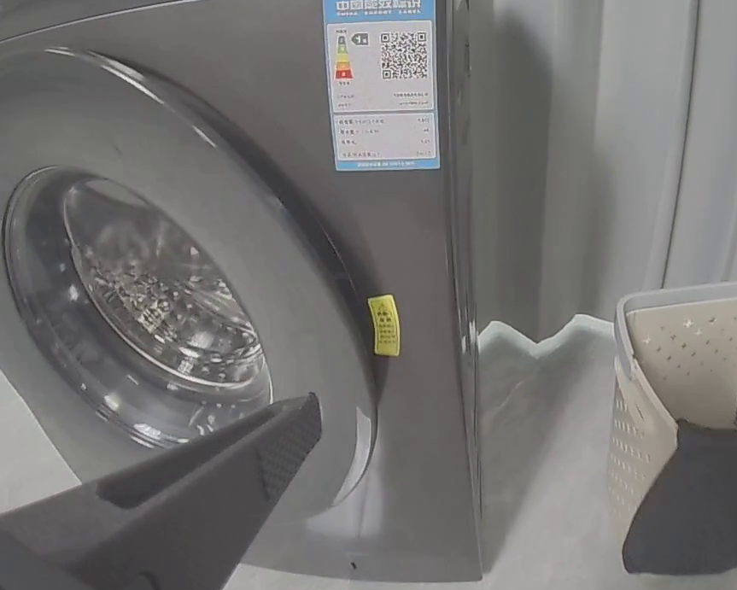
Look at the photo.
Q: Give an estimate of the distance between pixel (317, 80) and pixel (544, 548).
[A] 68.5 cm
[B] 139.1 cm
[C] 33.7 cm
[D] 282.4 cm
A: [A] 68.5 cm
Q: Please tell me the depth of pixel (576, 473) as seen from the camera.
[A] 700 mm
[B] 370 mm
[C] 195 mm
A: [A] 700 mm
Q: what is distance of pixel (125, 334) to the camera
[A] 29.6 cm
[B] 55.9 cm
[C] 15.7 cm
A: [B] 55.9 cm
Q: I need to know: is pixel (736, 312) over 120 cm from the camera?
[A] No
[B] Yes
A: [A] No
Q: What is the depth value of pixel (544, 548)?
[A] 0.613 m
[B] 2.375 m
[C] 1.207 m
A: [A] 0.613 m
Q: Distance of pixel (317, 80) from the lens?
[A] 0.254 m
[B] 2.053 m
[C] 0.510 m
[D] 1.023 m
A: [A] 0.254 m
